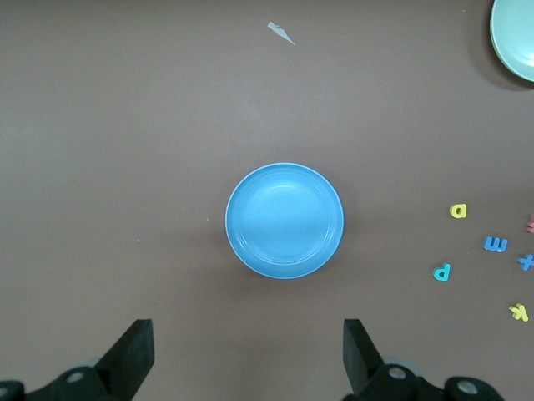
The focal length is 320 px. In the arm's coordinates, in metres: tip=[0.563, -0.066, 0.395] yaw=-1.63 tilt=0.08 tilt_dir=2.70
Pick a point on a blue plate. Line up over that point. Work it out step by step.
Blue plate: at (284, 210)
Going straight down, the gripper lands at: (270, 203)
Error right in the image ≈ 0.024 m
Error up in the image ≈ -0.014 m
Image right, in the arm's axes = (cos(yaw), sin(yaw)) = (cos(-1.63), sin(-1.63)) = (-0.059, -0.998)
Image up, in the arm's axes = (-sin(yaw), cos(yaw)) = (0.998, -0.059)
Move = error right × image right + error up × image up = 0.024 × (-0.059, -0.998) + (-0.014) × (0.998, -0.059) = (-0.015, -0.023) m
Target = tip + move = (0.563, -0.066) + (-0.015, -0.023) = (0.548, -0.089) m
Distance to move = √((-0.015)² + (-0.023)²) = 0.027 m
Already lined up (within 0.02 m)? 0.027 ≥ 0.02, so no
